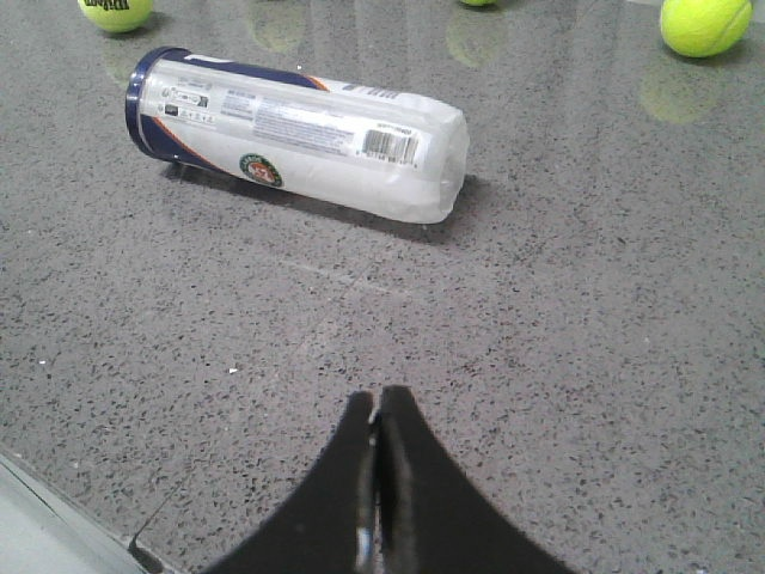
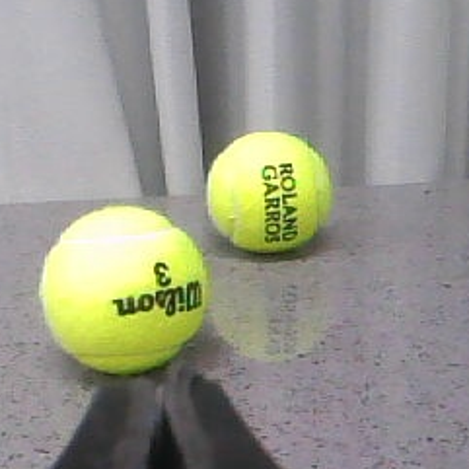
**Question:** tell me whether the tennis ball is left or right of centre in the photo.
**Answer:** left

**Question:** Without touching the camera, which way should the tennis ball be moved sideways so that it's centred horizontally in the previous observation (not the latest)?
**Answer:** left

